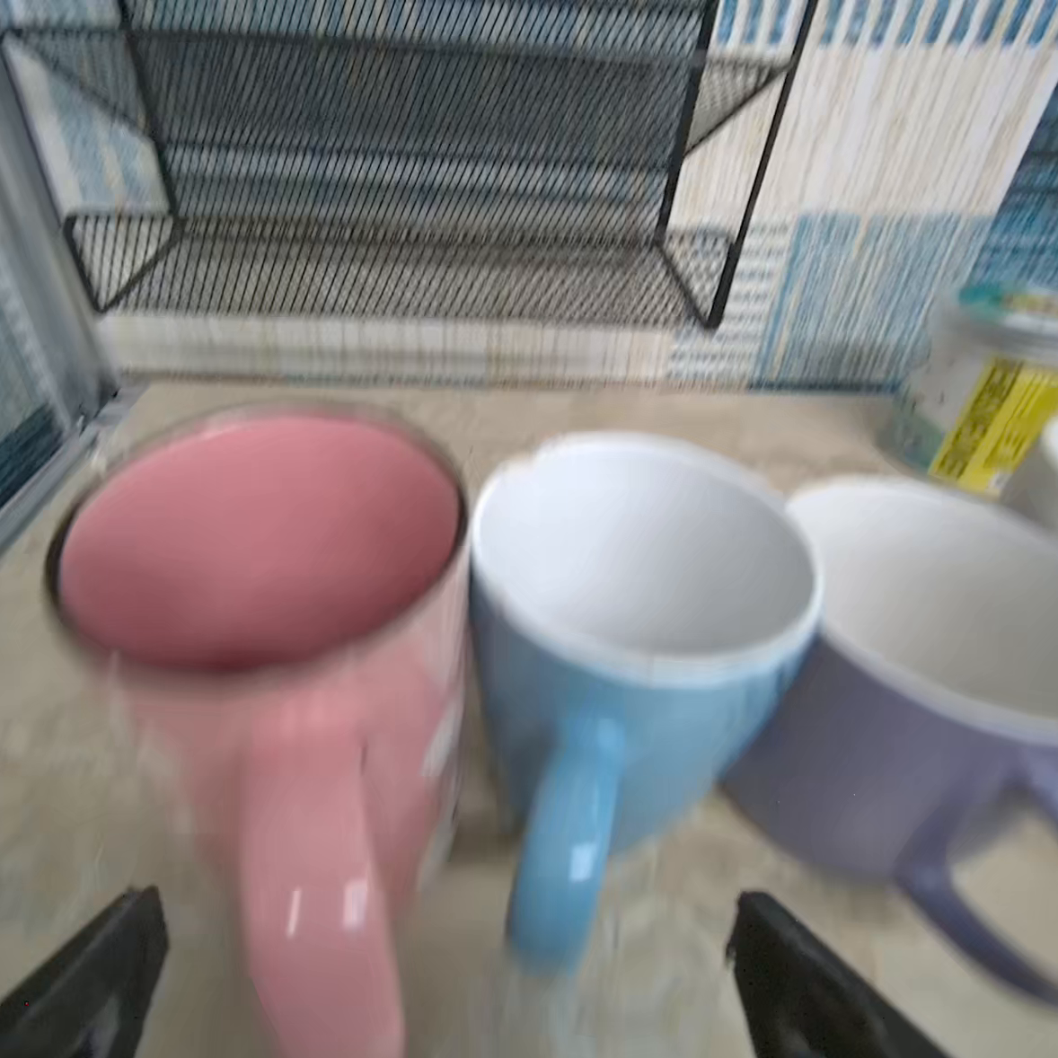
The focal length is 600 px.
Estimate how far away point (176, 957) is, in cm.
17.0
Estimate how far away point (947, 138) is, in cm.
37.7
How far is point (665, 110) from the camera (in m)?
0.36
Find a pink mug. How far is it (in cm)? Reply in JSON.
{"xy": [257, 574], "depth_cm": 17.0}
